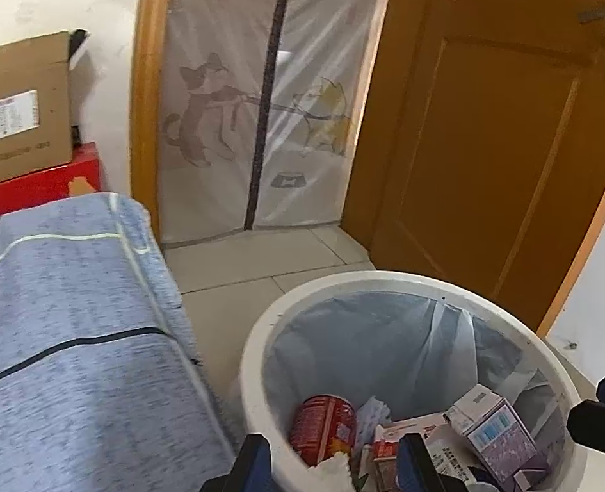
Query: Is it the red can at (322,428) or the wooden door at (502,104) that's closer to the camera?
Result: Looks like the red can.
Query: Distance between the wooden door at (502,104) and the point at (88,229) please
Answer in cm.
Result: That's roughly 81.5 cm.
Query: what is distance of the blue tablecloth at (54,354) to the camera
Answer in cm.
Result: The blue tablecloth at (54,354) sits about 20.4 cm away.
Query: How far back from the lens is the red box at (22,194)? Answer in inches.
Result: That's 24.6 in.
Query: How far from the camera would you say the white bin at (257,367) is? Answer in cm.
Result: Looks like 22.1 cm.
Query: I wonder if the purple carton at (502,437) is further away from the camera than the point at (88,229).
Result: No.
